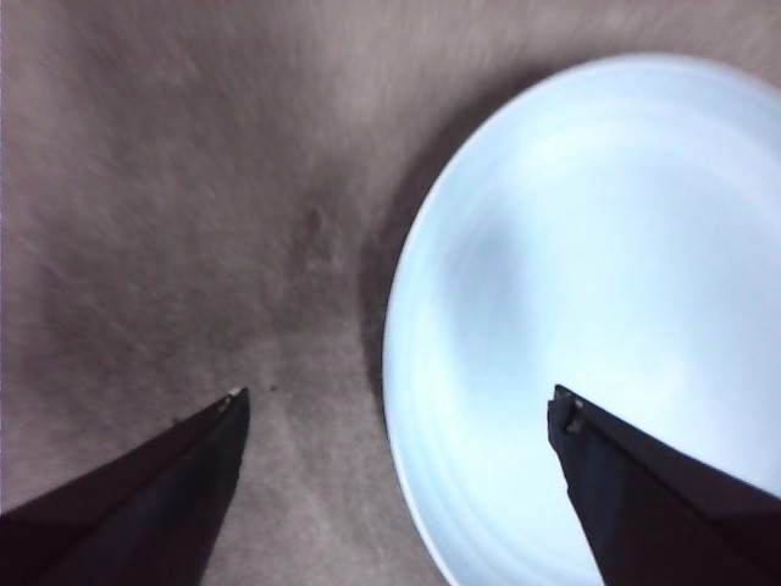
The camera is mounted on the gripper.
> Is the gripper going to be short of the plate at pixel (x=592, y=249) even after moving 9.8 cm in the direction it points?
no
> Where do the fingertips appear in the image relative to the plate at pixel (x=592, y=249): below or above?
below
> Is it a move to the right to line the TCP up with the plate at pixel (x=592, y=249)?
yes
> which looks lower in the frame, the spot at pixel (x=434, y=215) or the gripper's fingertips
the gripper's fingertips
